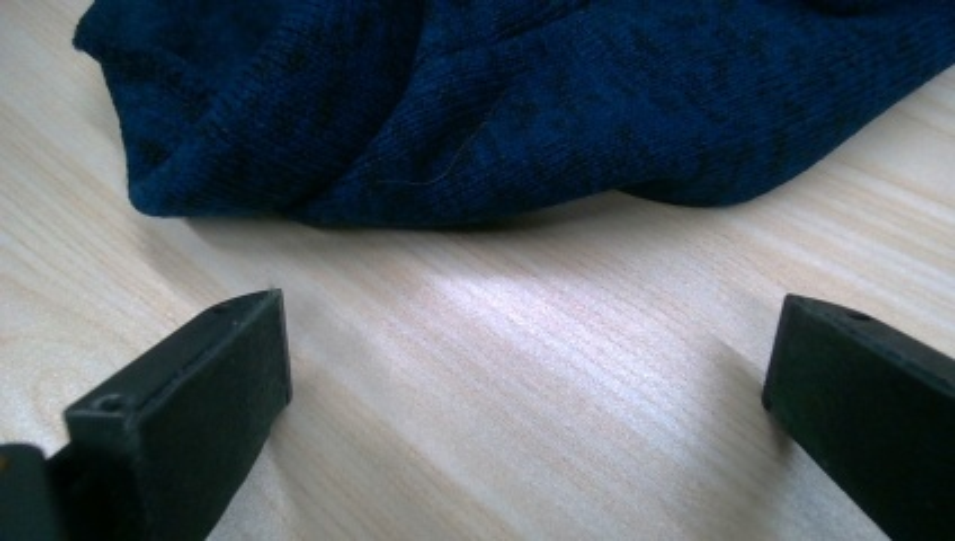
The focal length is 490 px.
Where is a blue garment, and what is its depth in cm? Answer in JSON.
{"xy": [408, 113], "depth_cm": 10.1}
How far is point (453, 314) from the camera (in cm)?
10.7
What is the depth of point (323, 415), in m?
0.098
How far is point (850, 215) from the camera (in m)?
0.118
